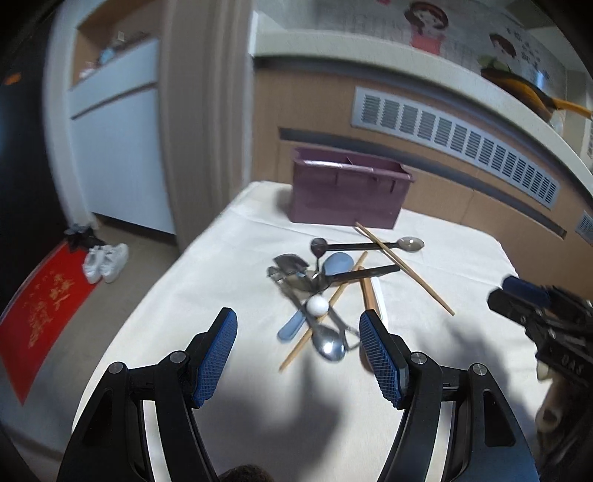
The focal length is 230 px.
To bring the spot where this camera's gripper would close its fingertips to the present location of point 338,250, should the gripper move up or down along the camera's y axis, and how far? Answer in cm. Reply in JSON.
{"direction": "up", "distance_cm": 3.5}

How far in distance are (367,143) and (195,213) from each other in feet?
1.223

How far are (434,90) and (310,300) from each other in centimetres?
42.6

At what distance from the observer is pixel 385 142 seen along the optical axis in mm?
378

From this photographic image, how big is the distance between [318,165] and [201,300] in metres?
0.218

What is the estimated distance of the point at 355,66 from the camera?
30.4 cm

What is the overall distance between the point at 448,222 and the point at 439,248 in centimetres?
13.9

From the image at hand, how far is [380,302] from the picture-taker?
0.235 m

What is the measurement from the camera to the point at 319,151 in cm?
34.9

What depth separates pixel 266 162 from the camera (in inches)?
18.34

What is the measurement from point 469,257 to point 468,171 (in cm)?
18.3

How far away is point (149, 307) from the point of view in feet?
0.632

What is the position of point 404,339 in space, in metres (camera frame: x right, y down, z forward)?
(0.111, 0.092, 0.206)

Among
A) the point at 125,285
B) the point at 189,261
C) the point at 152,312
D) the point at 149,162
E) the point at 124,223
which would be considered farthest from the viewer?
the point at 124,223

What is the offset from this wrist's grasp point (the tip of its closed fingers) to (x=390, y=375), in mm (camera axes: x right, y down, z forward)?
(34, 11, -61)

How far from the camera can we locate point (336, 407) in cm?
15.2

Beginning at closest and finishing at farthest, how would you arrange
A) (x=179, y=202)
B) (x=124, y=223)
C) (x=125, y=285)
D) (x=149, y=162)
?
(x=179, y=202) < (x=149, y=162) < (x=125, y=285) < (x=124, y=223)

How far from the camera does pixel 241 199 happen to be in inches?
15.08

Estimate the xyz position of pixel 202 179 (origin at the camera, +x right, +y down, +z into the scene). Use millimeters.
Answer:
(-178, -132, 384)

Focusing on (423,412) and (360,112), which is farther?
(360,112)

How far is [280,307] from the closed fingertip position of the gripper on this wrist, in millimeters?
102

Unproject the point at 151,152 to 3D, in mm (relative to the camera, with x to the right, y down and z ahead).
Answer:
(-554, -373, 674)

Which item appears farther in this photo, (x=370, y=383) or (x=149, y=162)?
(x=149, y=162)

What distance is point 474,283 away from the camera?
0.916 ft

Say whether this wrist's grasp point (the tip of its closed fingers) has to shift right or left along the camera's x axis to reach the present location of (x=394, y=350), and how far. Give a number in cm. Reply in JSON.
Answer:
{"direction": "right", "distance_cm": 3.8}

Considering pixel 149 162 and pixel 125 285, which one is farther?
pixel 125 285

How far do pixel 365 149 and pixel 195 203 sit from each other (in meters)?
0.355
